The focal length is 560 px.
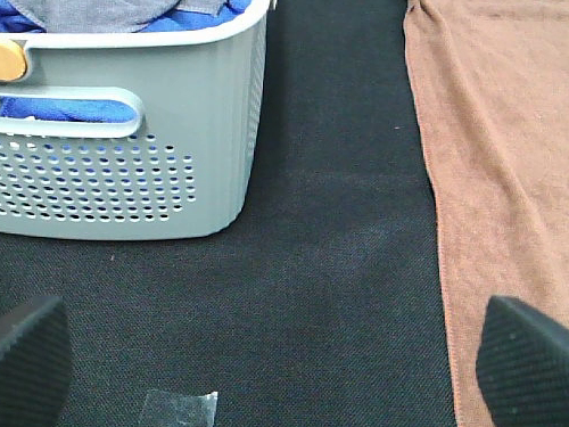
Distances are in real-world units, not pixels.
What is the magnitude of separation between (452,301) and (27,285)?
30.5 centimetres

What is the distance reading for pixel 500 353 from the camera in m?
0.114

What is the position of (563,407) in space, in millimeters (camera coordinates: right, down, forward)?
(45, 31, 94)

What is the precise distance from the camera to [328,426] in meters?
0.356

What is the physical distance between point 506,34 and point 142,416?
0.547m

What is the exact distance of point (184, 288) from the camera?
409 mm

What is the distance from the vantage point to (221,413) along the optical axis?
1.170 ft

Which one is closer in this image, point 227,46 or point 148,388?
point 227,46

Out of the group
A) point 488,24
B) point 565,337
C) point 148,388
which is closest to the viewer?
point 565,337

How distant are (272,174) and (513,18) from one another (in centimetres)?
38.0

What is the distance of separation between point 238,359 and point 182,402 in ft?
0.145

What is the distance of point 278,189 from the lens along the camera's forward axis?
472 millimetres

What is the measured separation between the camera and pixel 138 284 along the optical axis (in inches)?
16.07

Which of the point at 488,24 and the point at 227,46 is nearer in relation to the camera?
the point at 227,46

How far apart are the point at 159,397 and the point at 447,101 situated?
1.260 ft

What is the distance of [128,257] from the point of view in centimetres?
42.2

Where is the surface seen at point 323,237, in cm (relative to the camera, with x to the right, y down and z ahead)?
(3.1, 1.9, 44.5)

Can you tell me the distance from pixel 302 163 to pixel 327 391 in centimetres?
20.1

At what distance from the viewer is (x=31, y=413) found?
104mm

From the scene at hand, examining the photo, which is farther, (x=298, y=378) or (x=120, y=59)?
(x=298, y=378)

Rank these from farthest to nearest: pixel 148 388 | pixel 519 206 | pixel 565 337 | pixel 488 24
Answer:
pixel 488 24 → pixel 519 206 → pixel 148 388 → pixel 565 337

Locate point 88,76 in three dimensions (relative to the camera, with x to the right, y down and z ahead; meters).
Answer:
(-0.103, -0.072, 0.292)

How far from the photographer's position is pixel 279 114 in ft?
1.736
